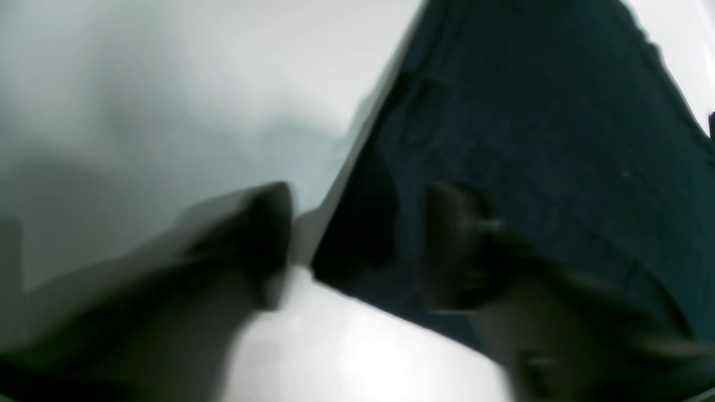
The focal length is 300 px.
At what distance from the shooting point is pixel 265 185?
0.121 meters

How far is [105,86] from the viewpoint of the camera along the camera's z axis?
4.14 inches

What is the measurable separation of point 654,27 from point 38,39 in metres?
0.401

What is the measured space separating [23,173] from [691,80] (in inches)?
17.79

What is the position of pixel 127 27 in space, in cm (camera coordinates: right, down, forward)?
(-8.7, -6.5, 11.0)

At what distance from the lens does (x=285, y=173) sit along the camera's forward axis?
0.125 metres

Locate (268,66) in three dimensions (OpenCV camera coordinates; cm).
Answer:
(-4.0, -5.8, 12.8)

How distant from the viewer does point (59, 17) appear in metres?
0.102

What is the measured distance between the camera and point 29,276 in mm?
92

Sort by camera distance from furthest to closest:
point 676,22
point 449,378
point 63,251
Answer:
point 676,22
point 449,378
point 63,251

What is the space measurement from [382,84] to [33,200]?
138 millimetres

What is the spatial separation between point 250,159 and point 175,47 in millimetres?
50

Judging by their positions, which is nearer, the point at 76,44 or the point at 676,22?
the point at 76,44

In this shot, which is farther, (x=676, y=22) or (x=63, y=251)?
(x=676, y=22)

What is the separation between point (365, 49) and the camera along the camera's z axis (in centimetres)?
14.6

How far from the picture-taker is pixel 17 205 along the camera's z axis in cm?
9.3

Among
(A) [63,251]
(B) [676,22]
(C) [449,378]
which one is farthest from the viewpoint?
(B) [676,22]

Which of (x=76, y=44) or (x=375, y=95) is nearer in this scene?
(x=76, y=44)

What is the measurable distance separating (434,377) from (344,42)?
162mm

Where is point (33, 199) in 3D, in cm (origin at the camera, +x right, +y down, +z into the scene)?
(-10.5, -0.1, 9.5)

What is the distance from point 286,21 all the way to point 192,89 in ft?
0.166

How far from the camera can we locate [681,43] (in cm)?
27.1

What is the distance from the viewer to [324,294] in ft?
0.401
